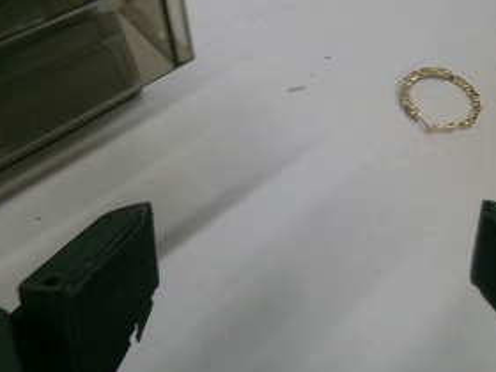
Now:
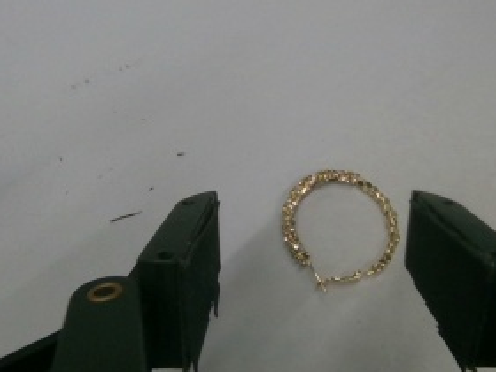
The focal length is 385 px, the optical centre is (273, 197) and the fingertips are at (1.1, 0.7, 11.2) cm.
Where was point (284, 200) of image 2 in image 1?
[400, 83]
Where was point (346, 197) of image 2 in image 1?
[442, 86]
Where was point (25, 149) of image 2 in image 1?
[227, 51]
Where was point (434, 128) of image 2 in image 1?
out of view
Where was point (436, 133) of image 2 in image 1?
out of view
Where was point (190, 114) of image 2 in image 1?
[331, 35]
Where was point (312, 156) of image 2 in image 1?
[418, 61]
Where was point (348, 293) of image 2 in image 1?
[447, 137]
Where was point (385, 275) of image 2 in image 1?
[472, 129]
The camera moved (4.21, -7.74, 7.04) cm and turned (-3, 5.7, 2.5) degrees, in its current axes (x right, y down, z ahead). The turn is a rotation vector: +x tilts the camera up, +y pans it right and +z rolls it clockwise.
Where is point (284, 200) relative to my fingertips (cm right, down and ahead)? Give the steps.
Same point in image 1: (400, 83)
Lens distortion: small
Corrected for the turn = (400, 83) rotated by (3, -5.7, -2.5) degrees = (355, 59)
Parallax in y = 59 − 200 = -141 px
Pixels from centre = 59 − 197 = -138 px
Depth = (focal length × move down − pixels from centre × move ahead) / parallax = (385 × (-7.74) − (-138) × 7.04) / (-141) = (-2979.9 − (-971.52)) / (-141) = -2008.38 / (-141) = 14.2 cm
Right of the camera = (x − centre x) × depth / focal length = (284 − 273) × 14.2 / 385 = 0.4 cm
Down from the camera = (y − centre y) × depth / focal length = (200 − 197) × 14.2 / 385 = 0.1 cm
From the fingertips = (right, down, depth) − fingertips = (0.4, 0.1, 14.2) − (1.1, 0.7, 11.2) = (-0.7, -0.6, 3.0) cm
Would closing now pinch that exact spot? no
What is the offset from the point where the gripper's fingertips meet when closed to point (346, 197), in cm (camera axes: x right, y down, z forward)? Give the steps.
Same point in image 1: (442, 86)
Lens distortion: small
Corrected for the turn = (442, 86) rotated by (3, -5.7, -2.5) degrees = (395, 62)
Parallax in y = 62 − 197 = -135 px
Pixels from centre = 62 − 197 = -135 px
Depth = (focal length × move down − pixels from centre × move ahead) / parallax = (385 × (-7.74) − (-135) × 7.04) / (-135) = (-2979.9 − (-950.4)) / (-135) = -2029.5 / (-135) = 15.0 cm
Right of the camera = (x − centre x) × depth / focal length = (346 − 273) × 15.0 / 385 = 2.8 cm
Down from the camera = (y − centre y) × depth / focal length = (197 − 197) × 15.0 / 385 = 0.0 cm
From the fingertips = (right, down, depth) − fingertips = (2.8, 0.0, 15.0) − (1.1, 0.7, 11.2) = (1.7, -0.7, 3.8) cm
Would closing now pinch that exact spot? no
